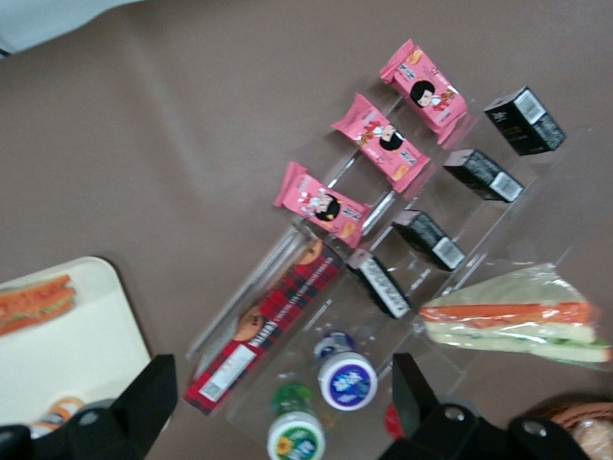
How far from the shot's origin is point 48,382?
1.652 feet

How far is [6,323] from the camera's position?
448 millimetres

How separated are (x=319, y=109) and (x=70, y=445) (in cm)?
47.8

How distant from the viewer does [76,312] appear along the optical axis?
0.499 meters

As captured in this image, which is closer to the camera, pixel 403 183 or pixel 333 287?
pixel 403 183

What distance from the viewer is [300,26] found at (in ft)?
1.627

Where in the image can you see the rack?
(536, 206)

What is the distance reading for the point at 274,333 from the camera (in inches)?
16.29

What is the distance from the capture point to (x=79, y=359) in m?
0.504

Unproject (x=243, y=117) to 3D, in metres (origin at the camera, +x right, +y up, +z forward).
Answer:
(-0.091, 0.153, 0.499)

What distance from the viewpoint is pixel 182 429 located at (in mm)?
528

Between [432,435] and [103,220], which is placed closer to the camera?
[432,435]

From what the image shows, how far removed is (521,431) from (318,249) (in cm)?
32.6

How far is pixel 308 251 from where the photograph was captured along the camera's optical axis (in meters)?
0.412

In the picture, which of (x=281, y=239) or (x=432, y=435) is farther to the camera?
(x=281, y=239)

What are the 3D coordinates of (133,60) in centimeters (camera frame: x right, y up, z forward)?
(-23.3, 22.3, 48.1)

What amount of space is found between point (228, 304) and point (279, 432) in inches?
7.98

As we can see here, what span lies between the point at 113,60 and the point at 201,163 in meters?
0.173
